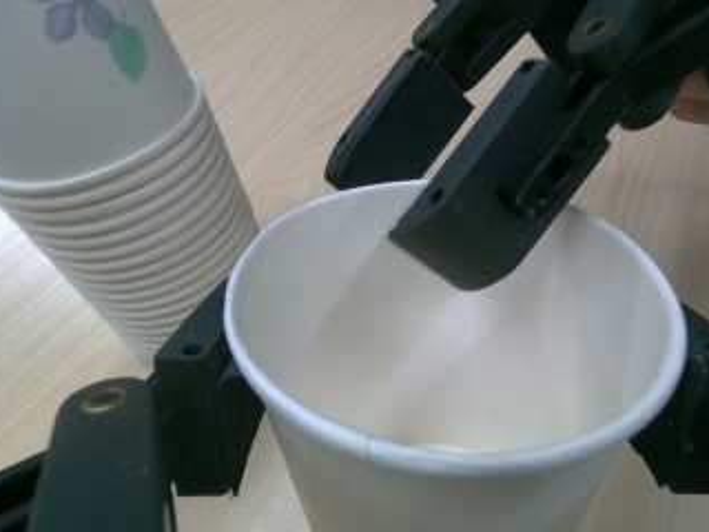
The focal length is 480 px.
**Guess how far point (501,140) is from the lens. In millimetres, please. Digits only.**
80

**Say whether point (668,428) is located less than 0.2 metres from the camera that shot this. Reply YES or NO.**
YES

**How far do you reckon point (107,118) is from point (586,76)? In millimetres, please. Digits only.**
118

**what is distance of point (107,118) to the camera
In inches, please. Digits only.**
5.2

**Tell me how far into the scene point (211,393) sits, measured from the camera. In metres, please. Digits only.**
0.071

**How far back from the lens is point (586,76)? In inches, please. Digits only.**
3.1

